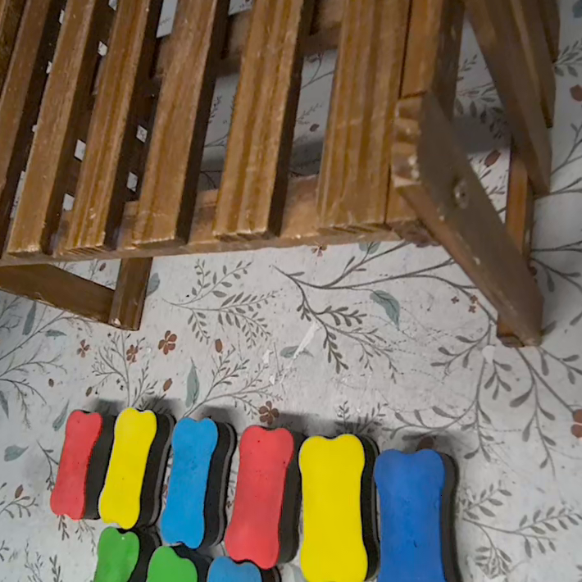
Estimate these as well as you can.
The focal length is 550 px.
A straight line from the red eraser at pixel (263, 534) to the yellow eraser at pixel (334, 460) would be 5.8 cm long.
